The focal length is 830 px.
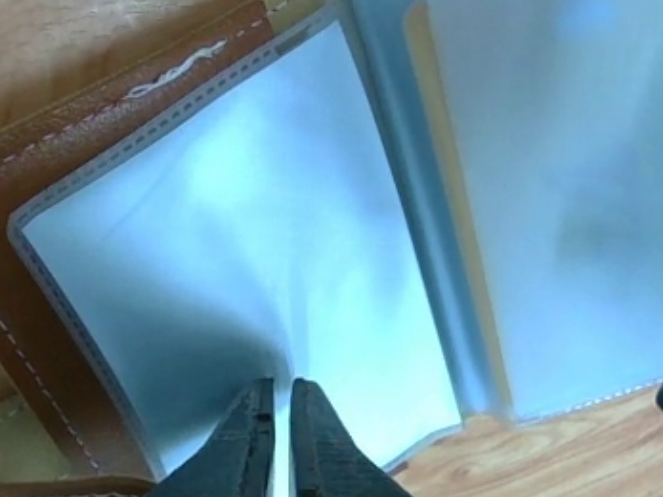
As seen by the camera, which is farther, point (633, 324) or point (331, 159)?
point (633, 324)

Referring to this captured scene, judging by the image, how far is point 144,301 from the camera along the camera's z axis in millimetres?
121

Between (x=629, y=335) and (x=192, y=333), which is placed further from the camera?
(x=629, y=335)

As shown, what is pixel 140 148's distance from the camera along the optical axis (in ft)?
0.374

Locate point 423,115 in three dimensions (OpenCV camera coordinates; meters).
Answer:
(0.014, -0.021, 0.134)

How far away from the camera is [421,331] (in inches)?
6.16

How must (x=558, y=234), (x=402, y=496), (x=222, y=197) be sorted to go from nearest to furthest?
(x=402, y=496)
(x=222, y=197)
(x=558, y=234)

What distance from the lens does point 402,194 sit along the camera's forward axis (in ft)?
0.468

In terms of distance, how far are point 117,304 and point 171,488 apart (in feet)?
0.117

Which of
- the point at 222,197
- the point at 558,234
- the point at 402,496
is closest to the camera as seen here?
the point at 402,496

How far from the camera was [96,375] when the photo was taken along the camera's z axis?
0.397 feet

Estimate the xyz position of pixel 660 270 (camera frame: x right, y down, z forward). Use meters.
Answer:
(0.061, 0.004, 0.157)

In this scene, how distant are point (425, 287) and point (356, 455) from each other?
0.178 ft

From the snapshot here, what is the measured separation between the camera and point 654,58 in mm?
138

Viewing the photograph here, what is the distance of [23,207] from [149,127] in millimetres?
20

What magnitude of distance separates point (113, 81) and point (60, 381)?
44mm

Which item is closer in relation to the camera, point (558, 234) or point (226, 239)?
point (226, 239)

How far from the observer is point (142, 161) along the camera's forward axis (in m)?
0.115

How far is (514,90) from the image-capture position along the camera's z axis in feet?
0.443

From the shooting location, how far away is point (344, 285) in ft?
0.470

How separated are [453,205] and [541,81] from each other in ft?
0.079

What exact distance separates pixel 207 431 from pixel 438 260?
0.164ft

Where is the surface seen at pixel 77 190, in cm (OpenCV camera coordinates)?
(-3.4, -0.8, 11.0)
